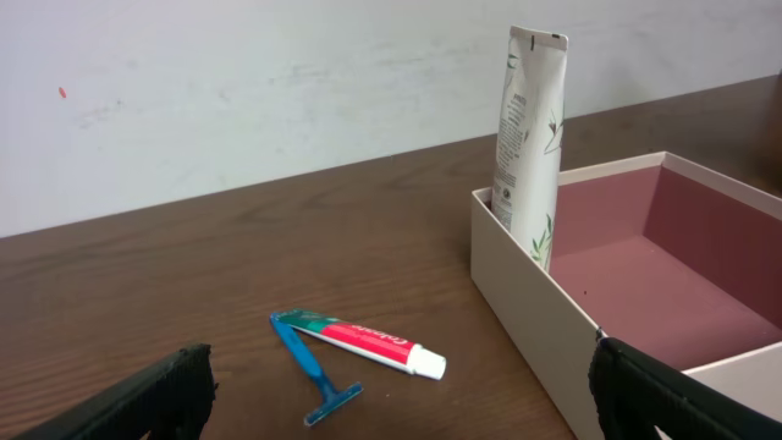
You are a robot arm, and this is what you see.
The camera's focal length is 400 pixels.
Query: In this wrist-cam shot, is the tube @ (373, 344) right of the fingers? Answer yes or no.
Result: no
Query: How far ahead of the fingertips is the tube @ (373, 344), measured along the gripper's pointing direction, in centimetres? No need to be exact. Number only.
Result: 15
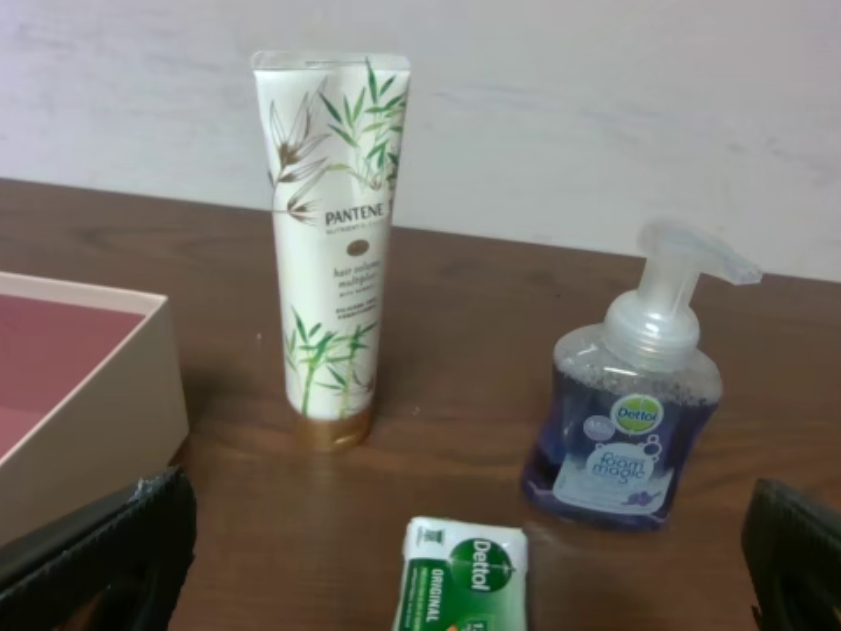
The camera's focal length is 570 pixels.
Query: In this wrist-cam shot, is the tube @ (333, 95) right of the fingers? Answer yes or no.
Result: no
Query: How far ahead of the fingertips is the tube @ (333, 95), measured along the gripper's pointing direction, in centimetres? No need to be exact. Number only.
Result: 19
